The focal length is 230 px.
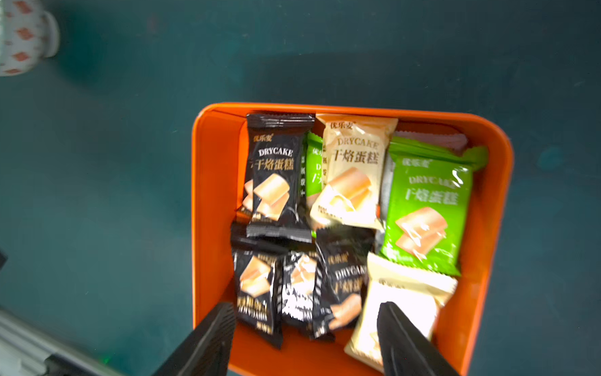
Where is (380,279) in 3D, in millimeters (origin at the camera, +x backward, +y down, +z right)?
(-165, 61, 58)

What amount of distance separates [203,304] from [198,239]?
0.058 metres

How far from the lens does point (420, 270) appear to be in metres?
0.155

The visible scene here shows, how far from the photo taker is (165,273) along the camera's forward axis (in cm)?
26.7

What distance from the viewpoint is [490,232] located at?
0.386ft

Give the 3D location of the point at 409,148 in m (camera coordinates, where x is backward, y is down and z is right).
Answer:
(-0.148, -0.023, 0.070)

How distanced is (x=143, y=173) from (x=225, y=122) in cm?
14.4

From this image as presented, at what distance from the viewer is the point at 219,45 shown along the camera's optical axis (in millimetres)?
211

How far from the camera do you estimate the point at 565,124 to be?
14.5 cm

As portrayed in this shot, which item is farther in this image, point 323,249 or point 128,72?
point 128,72

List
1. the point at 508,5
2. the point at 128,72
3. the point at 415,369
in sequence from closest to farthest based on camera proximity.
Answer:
the point at 415,369
the point at 508,5
the point at 128,72

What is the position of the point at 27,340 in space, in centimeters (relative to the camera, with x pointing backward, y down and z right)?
(-37.9, 24.5, -47.0)

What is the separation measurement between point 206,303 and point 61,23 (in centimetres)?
35.3

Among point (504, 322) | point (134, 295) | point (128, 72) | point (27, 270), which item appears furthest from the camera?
point (27, 270)

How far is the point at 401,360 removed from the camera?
7.6cm

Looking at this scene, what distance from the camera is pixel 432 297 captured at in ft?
0.503

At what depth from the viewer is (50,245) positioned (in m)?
0.333

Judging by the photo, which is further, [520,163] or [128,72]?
[128,72]

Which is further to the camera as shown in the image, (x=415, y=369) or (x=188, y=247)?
(x=188, y=247)

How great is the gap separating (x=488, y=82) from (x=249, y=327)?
0.257 meters

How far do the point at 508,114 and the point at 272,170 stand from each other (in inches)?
6.52

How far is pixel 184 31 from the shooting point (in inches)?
8.64

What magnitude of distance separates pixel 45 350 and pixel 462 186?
2.033 ft
